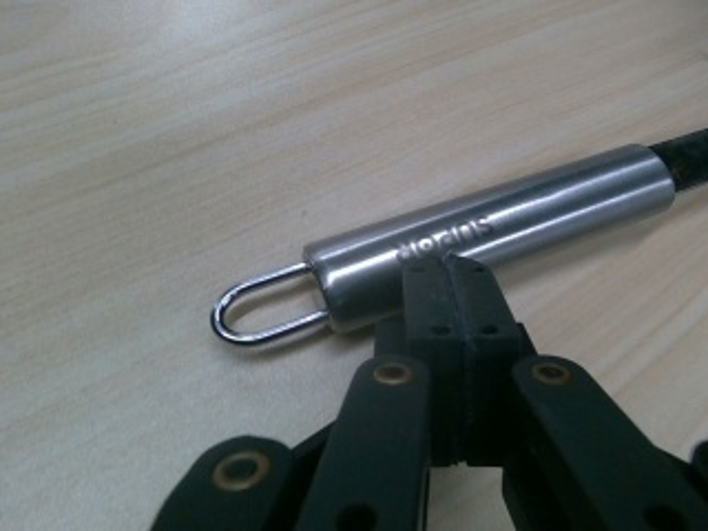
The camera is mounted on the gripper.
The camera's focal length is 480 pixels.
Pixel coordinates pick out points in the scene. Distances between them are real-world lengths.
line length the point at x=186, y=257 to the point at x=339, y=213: 4cm
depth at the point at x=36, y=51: 14cm
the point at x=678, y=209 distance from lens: 14cm
